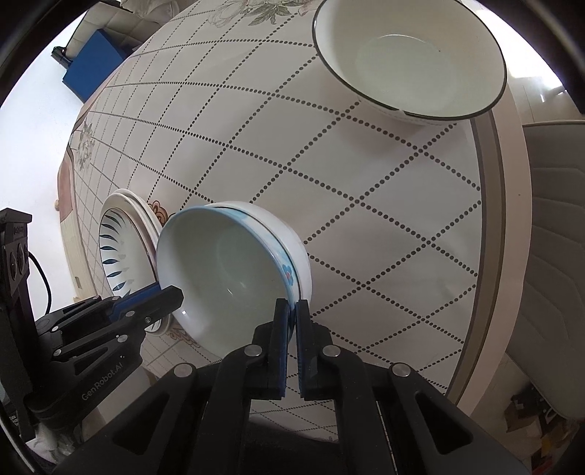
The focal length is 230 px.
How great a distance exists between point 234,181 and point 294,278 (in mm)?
118

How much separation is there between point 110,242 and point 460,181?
0.43m

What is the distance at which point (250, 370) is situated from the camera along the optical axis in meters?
0.07

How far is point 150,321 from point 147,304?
12 mm

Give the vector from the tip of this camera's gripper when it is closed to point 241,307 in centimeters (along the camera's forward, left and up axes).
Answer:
(4.9, 4.2, -1.2)

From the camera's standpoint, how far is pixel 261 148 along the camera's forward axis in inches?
6.95

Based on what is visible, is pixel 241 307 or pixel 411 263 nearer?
pixel 411 263

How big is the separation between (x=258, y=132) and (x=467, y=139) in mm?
170

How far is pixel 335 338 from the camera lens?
0.654 feet

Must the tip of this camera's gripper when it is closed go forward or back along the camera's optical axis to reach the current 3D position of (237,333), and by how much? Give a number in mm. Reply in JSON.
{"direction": "forward", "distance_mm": 43}

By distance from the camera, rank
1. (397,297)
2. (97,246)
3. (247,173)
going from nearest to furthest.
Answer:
(397,297)
(247,173)
(97,246)

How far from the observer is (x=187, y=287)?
16.9 cm

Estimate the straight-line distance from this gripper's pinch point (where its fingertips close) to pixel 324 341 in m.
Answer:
0.04

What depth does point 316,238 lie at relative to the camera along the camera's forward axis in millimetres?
180

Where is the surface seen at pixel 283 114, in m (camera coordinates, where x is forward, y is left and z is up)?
(0.161, 0.006, 0.110)

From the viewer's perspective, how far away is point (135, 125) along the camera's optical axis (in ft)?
0.76

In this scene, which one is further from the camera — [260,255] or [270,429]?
[270,429]

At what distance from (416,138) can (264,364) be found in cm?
16.7

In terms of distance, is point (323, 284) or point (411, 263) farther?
point (323, 284)

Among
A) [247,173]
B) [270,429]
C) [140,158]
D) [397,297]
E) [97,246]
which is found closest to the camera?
[397,297]

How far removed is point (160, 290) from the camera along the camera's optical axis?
5.82 inches

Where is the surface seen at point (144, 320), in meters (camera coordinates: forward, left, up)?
(0.124, 0.099, -0.049)

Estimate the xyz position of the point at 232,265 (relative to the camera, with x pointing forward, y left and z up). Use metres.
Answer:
(0.173, 0.046, -0.013)

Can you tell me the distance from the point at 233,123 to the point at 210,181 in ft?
0.20

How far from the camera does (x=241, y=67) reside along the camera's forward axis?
0.16m

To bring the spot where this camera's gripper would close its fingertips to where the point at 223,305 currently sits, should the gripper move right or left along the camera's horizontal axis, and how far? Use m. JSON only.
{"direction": "left", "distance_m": 0.057}

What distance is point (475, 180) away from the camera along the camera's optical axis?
0.391 ft
